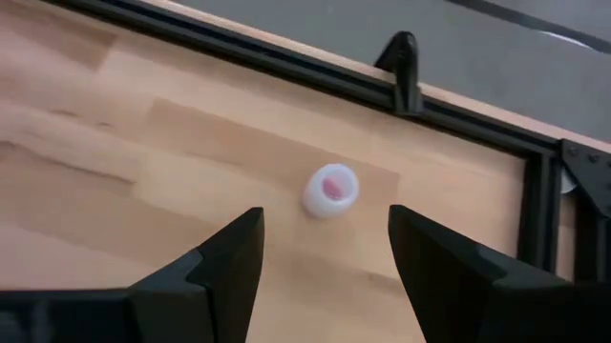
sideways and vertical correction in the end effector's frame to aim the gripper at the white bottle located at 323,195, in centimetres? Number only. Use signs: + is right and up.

(0.4, -4.6)

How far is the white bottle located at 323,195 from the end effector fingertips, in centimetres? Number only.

12.5

